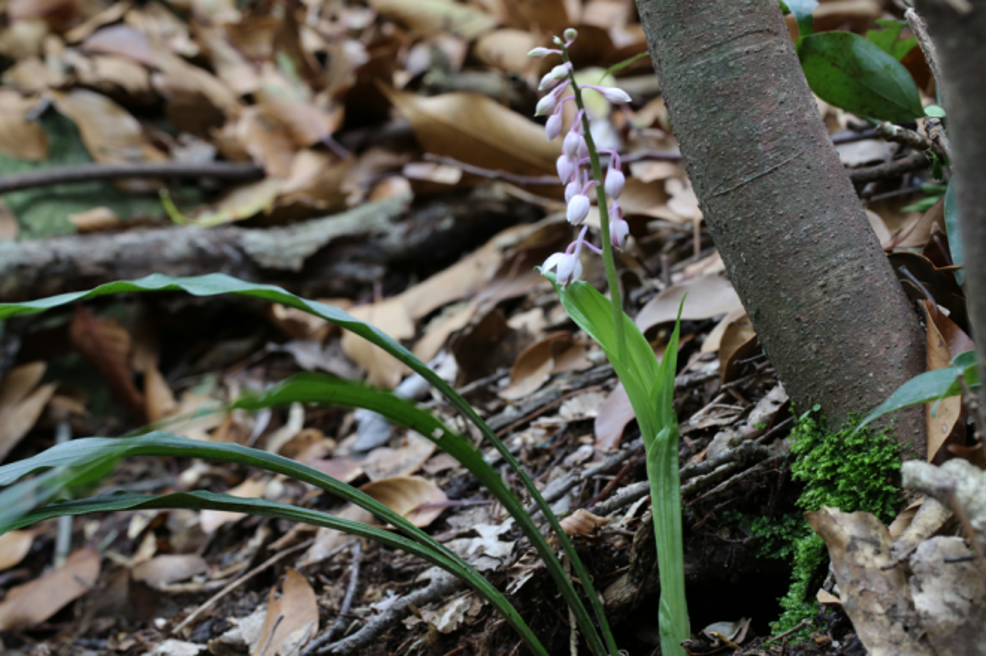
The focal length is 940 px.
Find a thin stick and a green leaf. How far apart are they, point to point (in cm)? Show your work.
Thin stick: pixel (244, 580), depth: about 49.7 cm
Green leaf: pixel (859, 76), depth: about 41.7 cm
Offset across the image: about 38.4 cm
Depth offset = 49.7 - 41.7 = 8.0 cm
Total distance = sqrt(offset across the image^2 + depth offset^2) = sqrt(38.4^2 + 8.0^2) = 39.2 cm
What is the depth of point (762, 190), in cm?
34.6
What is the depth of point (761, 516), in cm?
38.4
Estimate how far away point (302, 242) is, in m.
0.728
